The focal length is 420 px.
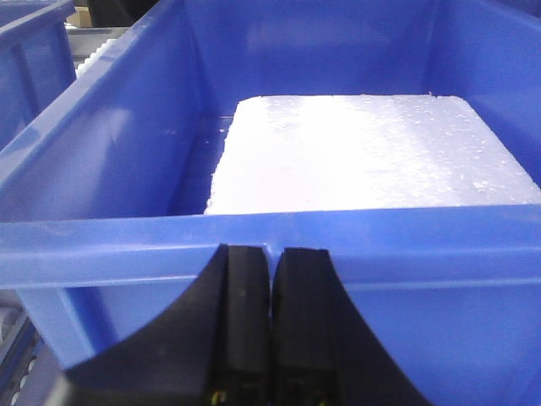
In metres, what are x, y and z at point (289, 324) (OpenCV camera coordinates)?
(0.006, 0.028, 0.084)

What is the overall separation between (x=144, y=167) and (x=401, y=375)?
0.901ft

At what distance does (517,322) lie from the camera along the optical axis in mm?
152

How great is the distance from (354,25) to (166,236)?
48.7cm

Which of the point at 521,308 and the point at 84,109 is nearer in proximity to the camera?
the point at 521,308

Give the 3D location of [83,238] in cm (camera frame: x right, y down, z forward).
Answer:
(-5.1, 1.5, 12.1)

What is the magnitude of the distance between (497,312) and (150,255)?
119mm

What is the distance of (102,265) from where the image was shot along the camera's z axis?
117 mm

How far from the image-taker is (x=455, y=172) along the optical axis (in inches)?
13.18

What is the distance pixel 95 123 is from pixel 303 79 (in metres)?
0.361

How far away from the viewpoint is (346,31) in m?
0.530

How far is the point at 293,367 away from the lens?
74 millimetres

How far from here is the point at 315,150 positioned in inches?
14.45

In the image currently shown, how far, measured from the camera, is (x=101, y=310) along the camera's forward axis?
0.146 m

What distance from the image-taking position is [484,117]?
400mm

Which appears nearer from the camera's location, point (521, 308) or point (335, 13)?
point (521, 308)

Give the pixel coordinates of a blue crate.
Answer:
(127, 144)

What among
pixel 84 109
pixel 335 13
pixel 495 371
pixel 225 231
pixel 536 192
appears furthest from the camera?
pixel 335 13
